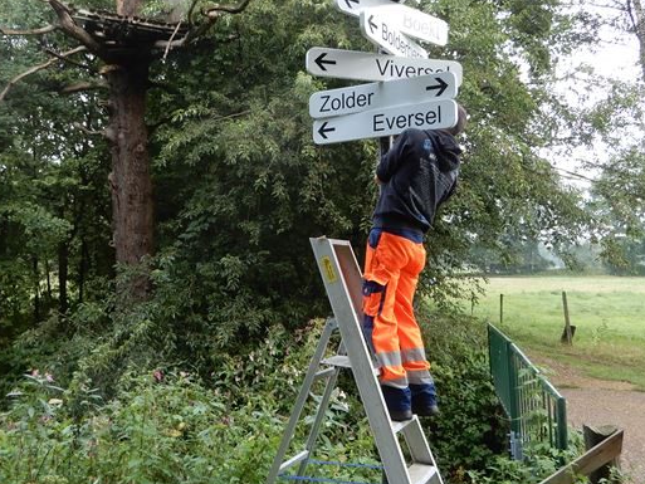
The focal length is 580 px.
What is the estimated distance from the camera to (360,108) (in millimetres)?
2724

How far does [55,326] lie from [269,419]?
23.9 ft

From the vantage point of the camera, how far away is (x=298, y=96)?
767 centimetres

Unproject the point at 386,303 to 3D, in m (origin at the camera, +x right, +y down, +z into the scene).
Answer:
(0.27, 0.26, 2.56)

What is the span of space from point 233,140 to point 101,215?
703 cm

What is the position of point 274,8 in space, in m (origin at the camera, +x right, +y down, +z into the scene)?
(-0.71, -3.48, 8.30)

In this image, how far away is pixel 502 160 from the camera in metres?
7.86

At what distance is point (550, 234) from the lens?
9.67m

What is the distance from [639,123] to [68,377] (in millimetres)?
10692

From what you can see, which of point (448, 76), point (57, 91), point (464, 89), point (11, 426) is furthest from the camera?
point (57, 91)

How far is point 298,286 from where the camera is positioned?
8.98 m

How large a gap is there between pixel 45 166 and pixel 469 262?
818 cm

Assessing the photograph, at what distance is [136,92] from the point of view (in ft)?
32.3

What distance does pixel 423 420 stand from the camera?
7895mm

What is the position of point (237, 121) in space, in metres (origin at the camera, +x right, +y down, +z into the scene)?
(-1.25, -1.77, 8.25)

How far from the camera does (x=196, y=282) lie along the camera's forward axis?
8.66m

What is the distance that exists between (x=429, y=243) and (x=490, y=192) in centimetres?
111

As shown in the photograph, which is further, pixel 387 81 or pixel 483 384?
pixel 483 384

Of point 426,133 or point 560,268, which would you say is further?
point 560,268

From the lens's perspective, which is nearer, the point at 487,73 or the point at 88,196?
the point at 487,73

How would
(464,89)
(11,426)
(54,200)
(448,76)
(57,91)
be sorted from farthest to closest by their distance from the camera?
(54,200) > (57,91) > (464,89) > (11,426) > (448,76)

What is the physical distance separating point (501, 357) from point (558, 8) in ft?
25.8

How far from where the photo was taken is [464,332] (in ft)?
29.4
